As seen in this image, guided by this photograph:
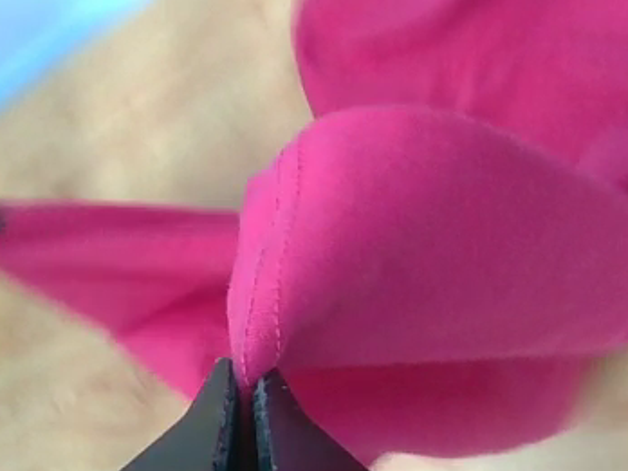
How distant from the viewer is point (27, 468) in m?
0.626

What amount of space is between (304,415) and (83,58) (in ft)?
2.108

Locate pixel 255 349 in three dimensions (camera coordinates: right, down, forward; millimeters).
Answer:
(-12, 22, 137)

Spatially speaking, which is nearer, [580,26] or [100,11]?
[580,26]

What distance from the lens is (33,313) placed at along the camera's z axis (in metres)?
0.656

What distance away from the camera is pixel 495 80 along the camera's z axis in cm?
44.0

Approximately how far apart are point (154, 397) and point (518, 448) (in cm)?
29.2

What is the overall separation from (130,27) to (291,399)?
0.598m

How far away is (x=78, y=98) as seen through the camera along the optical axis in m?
0.669

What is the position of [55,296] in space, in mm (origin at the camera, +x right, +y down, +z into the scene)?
(-168, 40, 440)

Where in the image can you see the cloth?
[479,267]

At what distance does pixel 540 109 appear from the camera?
16.58 inches

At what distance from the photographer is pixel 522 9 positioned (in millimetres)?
441

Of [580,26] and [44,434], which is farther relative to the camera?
[44,434]

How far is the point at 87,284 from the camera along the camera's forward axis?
1.443 ft

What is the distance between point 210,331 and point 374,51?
0.221 metres

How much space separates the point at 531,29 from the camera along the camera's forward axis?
43.5 cm

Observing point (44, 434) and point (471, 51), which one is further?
point (44, 434)
